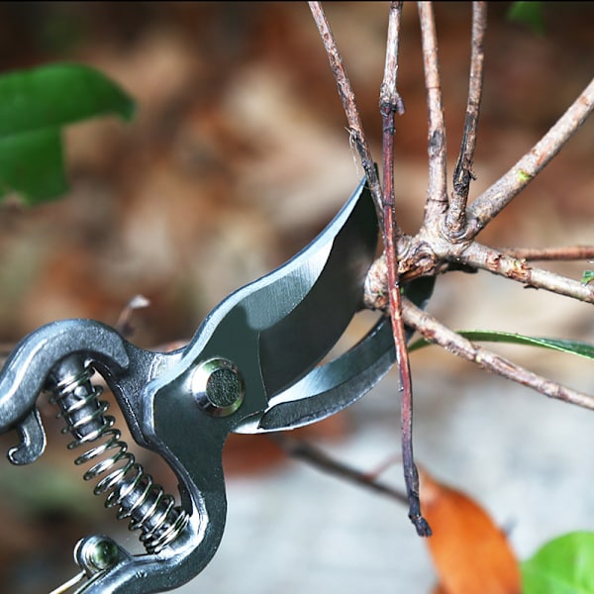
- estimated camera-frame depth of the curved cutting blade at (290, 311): 0.283 m
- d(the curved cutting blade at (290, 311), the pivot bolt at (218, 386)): 0.024 m
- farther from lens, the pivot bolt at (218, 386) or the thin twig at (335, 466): the thin twig
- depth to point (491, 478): 0.518 m
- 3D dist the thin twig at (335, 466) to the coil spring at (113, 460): 0.139 m
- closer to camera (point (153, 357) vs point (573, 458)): point (153, 357)
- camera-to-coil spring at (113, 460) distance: 0.264 m
